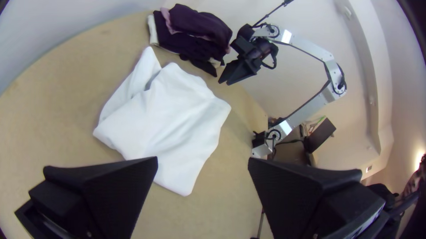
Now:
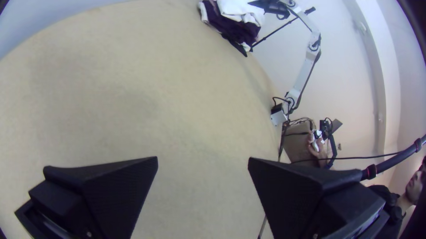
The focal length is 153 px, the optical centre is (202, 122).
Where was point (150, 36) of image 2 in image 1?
[72, 109]
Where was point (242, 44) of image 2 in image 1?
[209, 60]
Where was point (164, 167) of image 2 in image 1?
out of view
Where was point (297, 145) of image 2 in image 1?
[288, 154]
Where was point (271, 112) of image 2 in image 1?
[253, 145]
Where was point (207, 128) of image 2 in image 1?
[164, 218]
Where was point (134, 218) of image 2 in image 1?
on the gripper
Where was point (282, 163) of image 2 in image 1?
on the gripper
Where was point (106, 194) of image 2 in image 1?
on the gripper
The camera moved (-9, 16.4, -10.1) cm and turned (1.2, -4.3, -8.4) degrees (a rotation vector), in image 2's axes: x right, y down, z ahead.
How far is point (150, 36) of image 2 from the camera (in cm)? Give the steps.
Same point in image 1: (72, 109)
Lens distortion: too large to triangulate
Depth by eye ≈ 32.8 cm
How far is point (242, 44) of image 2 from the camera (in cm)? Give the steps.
Same point in image 1: (209, 60)
Lens distortion: too large to triangulate
Depth by eye ≈ 65.5 cm
